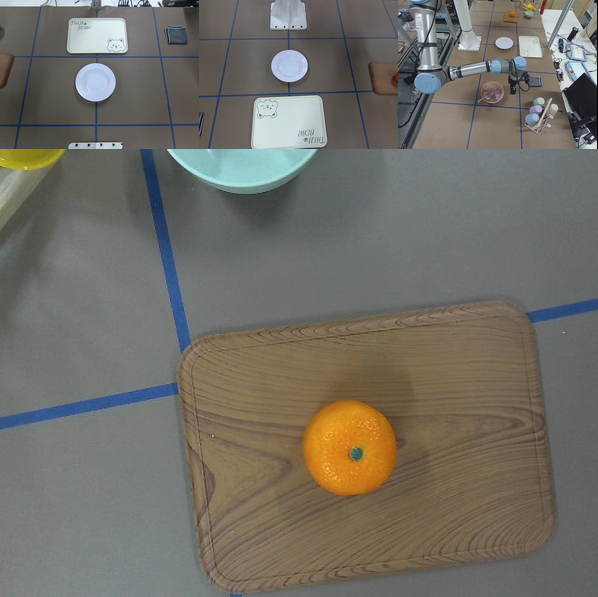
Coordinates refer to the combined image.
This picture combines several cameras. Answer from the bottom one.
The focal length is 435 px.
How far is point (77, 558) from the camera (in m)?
0.360
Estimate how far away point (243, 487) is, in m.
0.356
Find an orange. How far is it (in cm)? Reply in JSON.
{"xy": [351, 448], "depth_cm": 30.6}
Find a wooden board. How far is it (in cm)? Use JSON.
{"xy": [468, 364], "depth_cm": 36.1}
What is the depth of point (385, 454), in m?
0.307
